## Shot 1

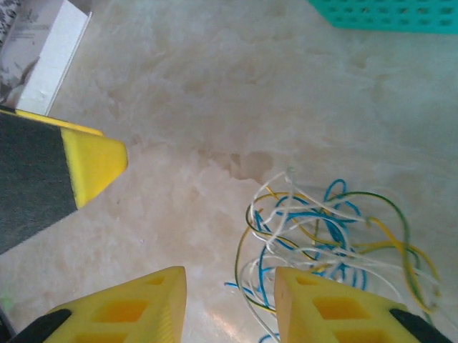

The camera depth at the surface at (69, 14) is 41.2 cm.
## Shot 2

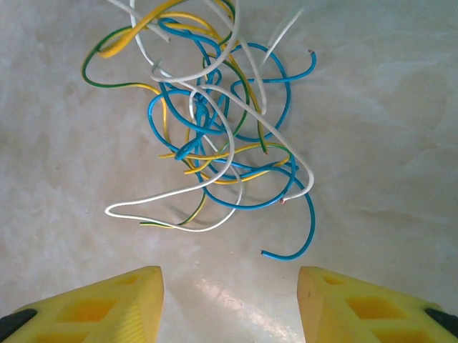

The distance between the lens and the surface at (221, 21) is 17.1 cm.
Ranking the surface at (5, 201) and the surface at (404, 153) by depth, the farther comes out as the surface at (5, 201).
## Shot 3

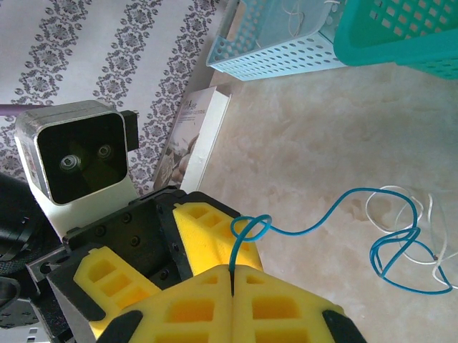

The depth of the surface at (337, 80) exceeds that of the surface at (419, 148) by 10.6 cm.
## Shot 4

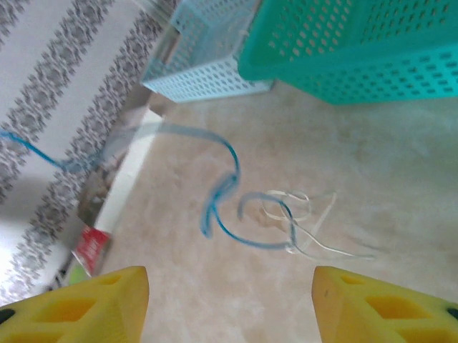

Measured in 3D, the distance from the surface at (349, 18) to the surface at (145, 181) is 42.1 cm.
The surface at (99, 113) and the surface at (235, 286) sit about 60.3 cm from each other.
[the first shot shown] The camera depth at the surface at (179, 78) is 29.6 cm.
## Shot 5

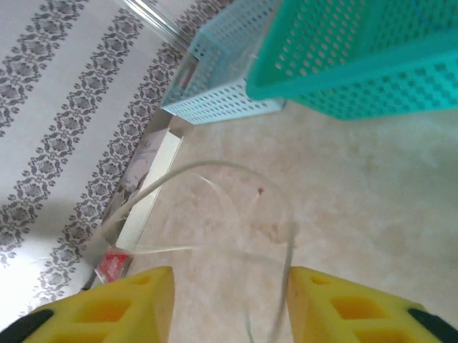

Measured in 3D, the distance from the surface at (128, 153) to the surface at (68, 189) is 17.1 cm.
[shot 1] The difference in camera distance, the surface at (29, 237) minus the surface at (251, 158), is -11.6 cm.
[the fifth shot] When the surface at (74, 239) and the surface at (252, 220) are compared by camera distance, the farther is the surface at (74, 239).
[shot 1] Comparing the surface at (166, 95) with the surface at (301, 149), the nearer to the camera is the surface at (301, 149).
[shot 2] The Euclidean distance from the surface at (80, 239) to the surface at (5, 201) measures 12.5 cm.
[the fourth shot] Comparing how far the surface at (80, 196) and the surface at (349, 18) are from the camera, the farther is the surface at (80, 196).
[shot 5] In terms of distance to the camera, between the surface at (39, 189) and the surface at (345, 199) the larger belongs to the surface at (39, 189).
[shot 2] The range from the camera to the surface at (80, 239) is 21.1 cm.
